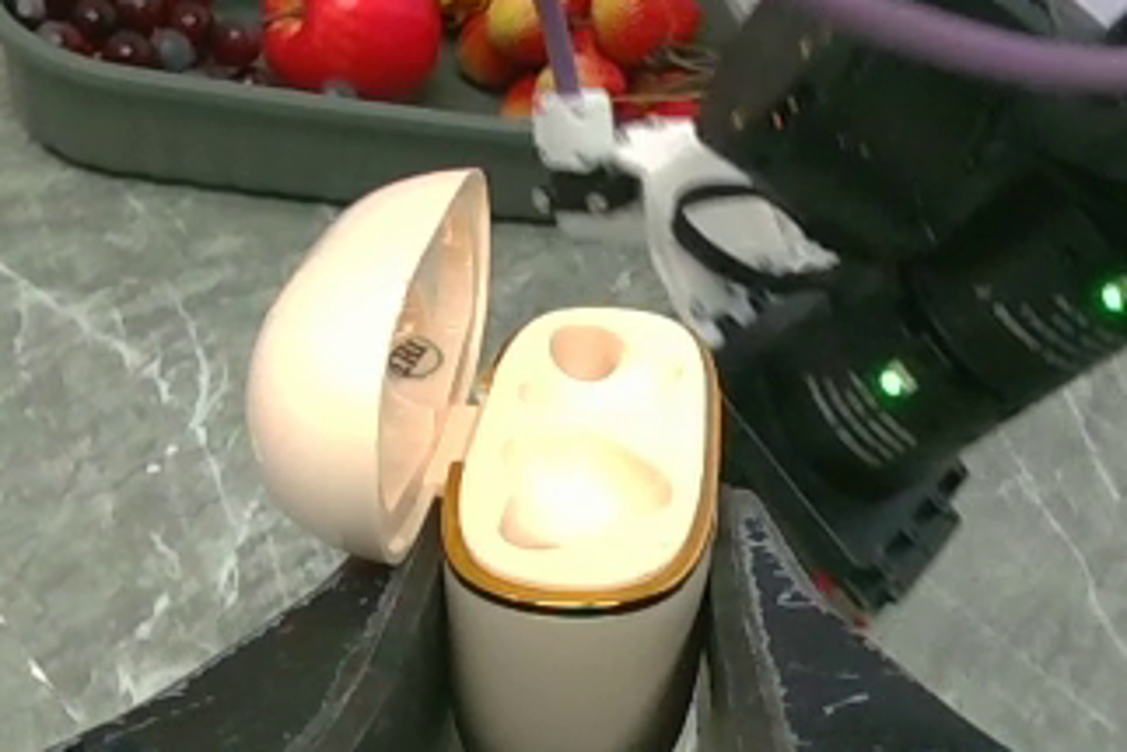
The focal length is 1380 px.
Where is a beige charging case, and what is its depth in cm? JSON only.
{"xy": [568, 477], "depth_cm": 12.2}
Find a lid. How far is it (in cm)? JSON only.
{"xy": [365, 355], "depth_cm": 10.5}
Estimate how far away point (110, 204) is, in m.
0.547
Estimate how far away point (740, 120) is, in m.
0.295
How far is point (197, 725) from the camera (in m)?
0.081
